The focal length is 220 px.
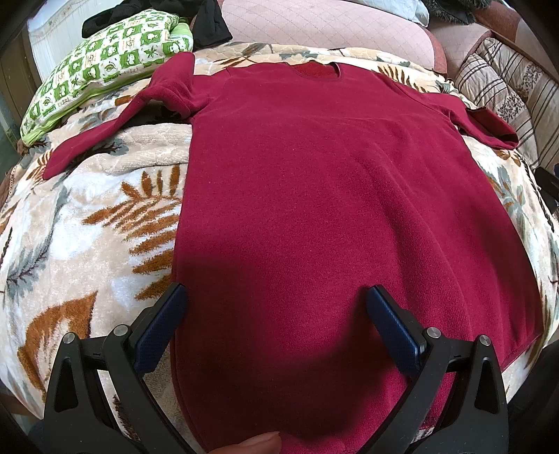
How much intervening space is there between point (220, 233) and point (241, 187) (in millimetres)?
38

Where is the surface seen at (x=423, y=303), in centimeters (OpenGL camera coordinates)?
(8.3, -4.2, -9.6)

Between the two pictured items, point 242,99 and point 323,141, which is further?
point 242,99

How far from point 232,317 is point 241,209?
67 mm

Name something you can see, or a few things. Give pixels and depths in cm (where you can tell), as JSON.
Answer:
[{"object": "red sweater", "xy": [314, 195], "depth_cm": 14.0}, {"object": "green pillow", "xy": [104, 59]}]

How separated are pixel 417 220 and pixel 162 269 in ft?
0.57

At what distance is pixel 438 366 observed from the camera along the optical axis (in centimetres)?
4.4

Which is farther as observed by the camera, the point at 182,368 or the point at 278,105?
the point at 278,105

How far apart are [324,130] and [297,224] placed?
0.11 meters

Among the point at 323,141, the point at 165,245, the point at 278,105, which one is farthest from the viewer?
the point at 278,105

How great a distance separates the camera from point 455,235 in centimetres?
12.4

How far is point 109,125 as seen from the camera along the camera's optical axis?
0.19m

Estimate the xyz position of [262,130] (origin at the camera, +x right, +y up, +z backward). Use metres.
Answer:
(-0.013, 0.088, -0.180)

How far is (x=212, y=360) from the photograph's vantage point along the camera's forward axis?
0.290 feet

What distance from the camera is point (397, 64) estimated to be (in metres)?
0.39

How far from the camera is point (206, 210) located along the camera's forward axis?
13.6cm

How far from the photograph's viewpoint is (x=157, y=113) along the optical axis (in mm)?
207

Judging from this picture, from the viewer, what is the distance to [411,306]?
99 millimetres
